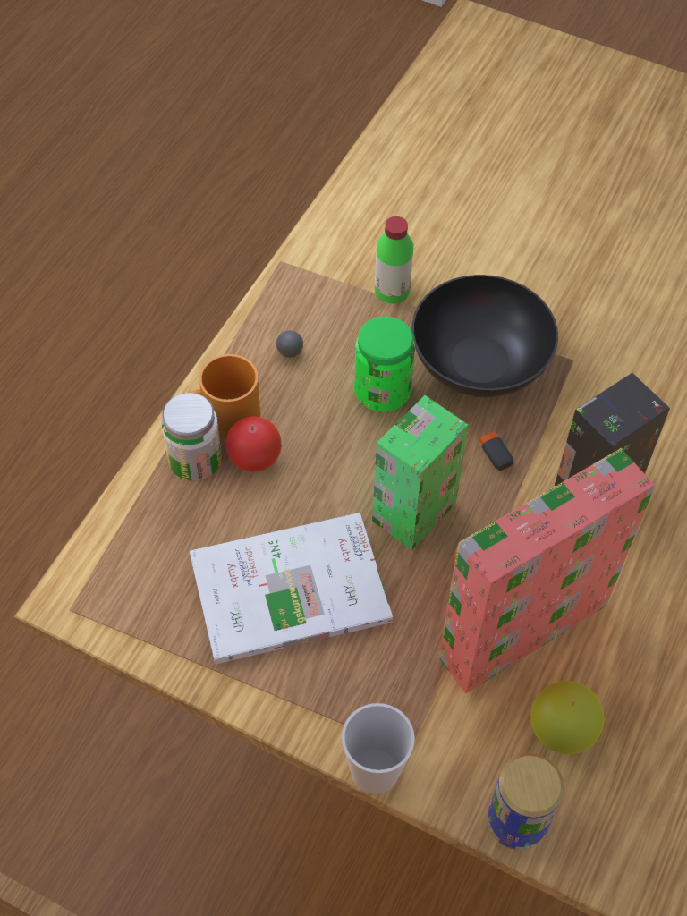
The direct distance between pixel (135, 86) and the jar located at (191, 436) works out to 1.9 metres.
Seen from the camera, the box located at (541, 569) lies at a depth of 1.3 metres.
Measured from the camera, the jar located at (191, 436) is 1.6 metres away.
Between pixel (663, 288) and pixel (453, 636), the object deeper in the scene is pixel (663, 288).
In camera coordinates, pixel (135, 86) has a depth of 3.2 metres.
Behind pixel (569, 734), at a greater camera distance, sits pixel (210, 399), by 0.2 metres.
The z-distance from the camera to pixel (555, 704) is 1.4 metres.
